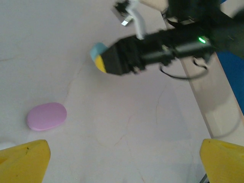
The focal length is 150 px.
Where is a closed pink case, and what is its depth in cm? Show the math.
Position in the image: (46, 116)
Opposite edges: (43, 104), (49, 129)
Apparent size = sqrt((49 - 43)**2 + (129 - 104)**2) = 26 px
Physical size ~ 4.1 cm
Depth = focal length * physical size / apparent size = 150 * 4.1 / 26 = 23.7 cm
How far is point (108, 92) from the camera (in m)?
0.363
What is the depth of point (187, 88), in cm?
63.9
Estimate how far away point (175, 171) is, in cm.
42.0
